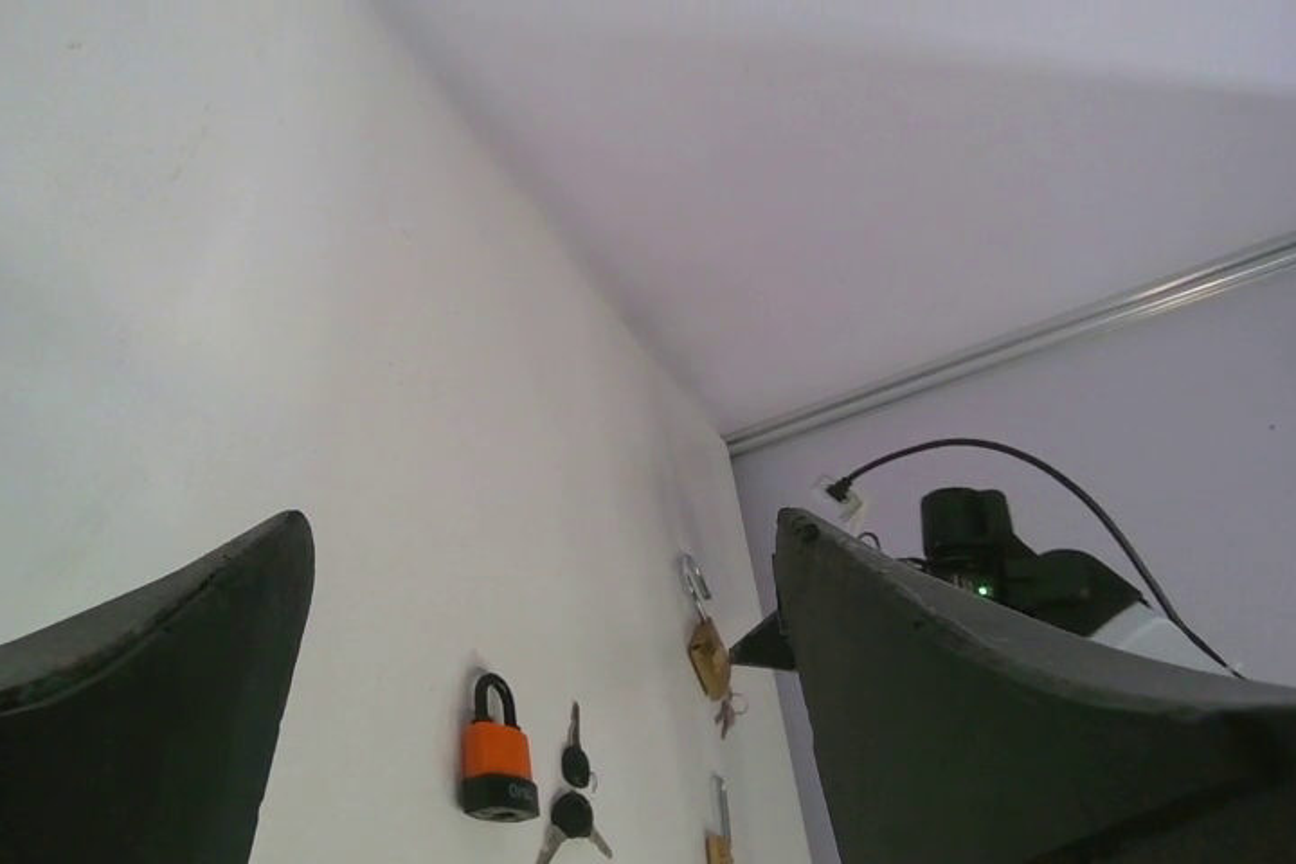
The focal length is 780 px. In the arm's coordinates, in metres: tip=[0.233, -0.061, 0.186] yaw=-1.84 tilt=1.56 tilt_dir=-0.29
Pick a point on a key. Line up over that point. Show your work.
Key: pixel (576, 764)
Spot straight below the gripper: (24, 707)
Gap right in the image ≈ 0.313 m
Gap up in the image ≈ 0.055 m (measured parallel to the ground, though from here the point appears below the landing spot)
Image right, in the arm's axes = (cos(yaw), sin(yaw)) = (cos(-1.84), sin(-1.84)) = (-0.266, -0.964)
Image up, in the arm's axes = (-sin(yaw), cos(yaw)) = (0.964, -0.266)
Move = gap right · image right + gap up · image up = 0.313 · (-0.266, -0.964) + 0.055 · (0.964, -0.266) = (-0.030, -0.316) m
Target = tip + move = (0.233, -0.061) + (-0.030, -0.316) = (0.203, -0.377) m
Distance to move = √((-0.030)² + (-0.316)²) = 0.317 m
Already lined up (within 0.02 m)? 0.317 ≥ 0.02, so no
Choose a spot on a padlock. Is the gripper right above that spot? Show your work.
Padlock: pixel (497, 791)
Spot straight below the gripper: (24, 707)
Gap right in the image ≈ 0.211 m
Gap up in the image ≈ 0.018 m (measured parallel to the ground, though from here the point appears below the landing spot)
Image right, in the arm's axes = (cos(yaw), sin(yaw)) = (cos(-1.84), sin(-1.84)) = (-0.266, -0.964)
Image up, in the arm's axes = (-sin(yaw), cos(yaw)) = (0.964, -0.266)
Move = gap right · image right + gap up · image up = 0.211 · (-0.266, -0.964) + 0.018 · (0.964, -0.266) = (-0.039, -0.208) m
Target = tip + move = (0.233, -0.061) + (-0.039, -0.208) = (0.194, -0.269) m
Distance to move = √((-0.039)² + (-0.208)²) = 0.212 m
Lined up (within 0.02 m)? 0.212 ≥ 0.02, so no
